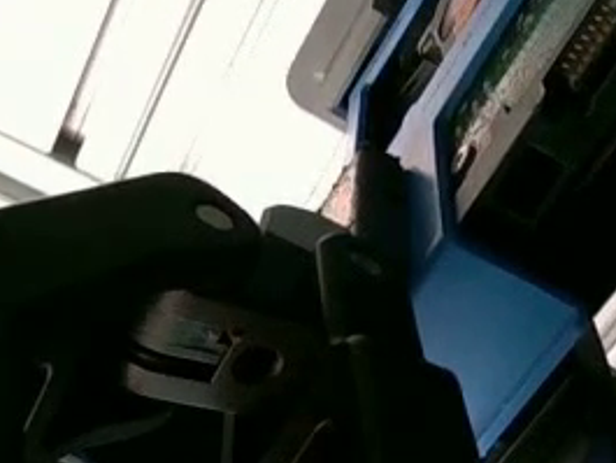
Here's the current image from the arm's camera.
Prompt: I'd like the distance from the camera to the disk at [575, 22].
A: 111 mm B: 240 mm
Response: A: 111 mm

Prompt: I'm trying to figure out if the surface at [305, 366] or the surface at [22, 38] is closer to the camera. Which?
A: the surface at [22, 38] B: the surface at [305, 366]
Response: B: the surface at [305, 366]

Prompt: Camera-to-surface at [535, 124] range?
A: 297 mm B: 182 mm C: 112 mm D: 69 mm
Response: C: 112 mm

